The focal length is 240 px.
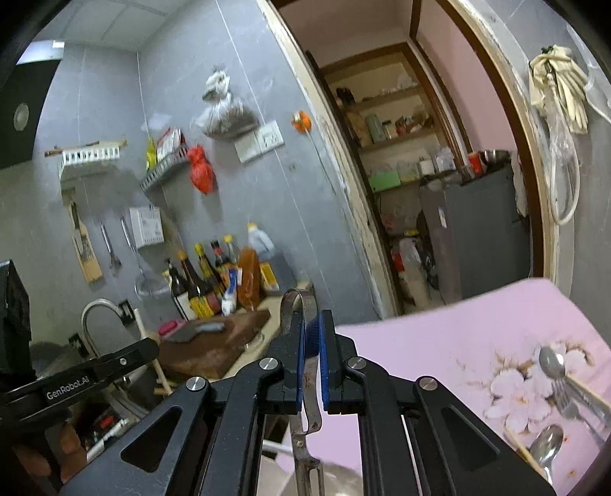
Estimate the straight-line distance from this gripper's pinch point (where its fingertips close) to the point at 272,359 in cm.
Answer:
4.9

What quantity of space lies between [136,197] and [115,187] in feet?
0.38

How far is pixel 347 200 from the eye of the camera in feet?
2.28

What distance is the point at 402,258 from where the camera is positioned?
153.3 cm

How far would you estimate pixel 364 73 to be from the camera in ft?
5.08

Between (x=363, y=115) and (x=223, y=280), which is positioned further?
(x=363, y=115)

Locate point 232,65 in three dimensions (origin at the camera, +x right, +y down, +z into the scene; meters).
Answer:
(-0.277, -0.715, 0.618)

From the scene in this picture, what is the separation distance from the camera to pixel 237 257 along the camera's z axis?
0.85 m

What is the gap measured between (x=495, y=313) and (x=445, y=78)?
171.2cm

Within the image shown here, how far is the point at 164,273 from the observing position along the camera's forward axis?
81.4 centimetres

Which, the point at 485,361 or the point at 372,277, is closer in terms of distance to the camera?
the point at 485,361

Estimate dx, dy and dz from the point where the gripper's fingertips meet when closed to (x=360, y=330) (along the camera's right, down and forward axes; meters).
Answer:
(0.097, 0.098, 0.282)

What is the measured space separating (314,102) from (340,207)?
0.35 m

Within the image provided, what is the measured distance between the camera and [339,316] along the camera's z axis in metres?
0.82

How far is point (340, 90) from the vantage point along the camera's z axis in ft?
5.29

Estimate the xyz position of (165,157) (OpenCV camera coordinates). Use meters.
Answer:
(-0.521, -0.371, 0.693)

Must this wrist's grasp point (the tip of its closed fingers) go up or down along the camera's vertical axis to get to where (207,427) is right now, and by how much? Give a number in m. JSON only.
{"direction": "down", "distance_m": 0.018}

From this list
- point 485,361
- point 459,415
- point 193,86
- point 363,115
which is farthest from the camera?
point 363,115

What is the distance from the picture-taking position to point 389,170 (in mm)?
1670

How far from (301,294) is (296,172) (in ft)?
2.08

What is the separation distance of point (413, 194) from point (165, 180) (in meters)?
1.73

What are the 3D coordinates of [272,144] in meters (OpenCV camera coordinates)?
(-0.110, -0.364, 0.685)

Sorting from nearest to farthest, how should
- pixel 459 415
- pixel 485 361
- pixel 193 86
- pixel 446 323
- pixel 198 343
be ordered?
1. pixel 459 415
2. pixel 485 361
3. pixel 446 323
4. pixel 198 343
5. pixel 193 86

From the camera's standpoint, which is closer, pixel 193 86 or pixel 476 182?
pixel 193 86

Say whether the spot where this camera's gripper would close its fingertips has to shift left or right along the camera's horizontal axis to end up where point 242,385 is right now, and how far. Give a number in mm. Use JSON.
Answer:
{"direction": "left", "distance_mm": 22}

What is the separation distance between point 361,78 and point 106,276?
7.340 feet

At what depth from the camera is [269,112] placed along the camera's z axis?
25.78 inches
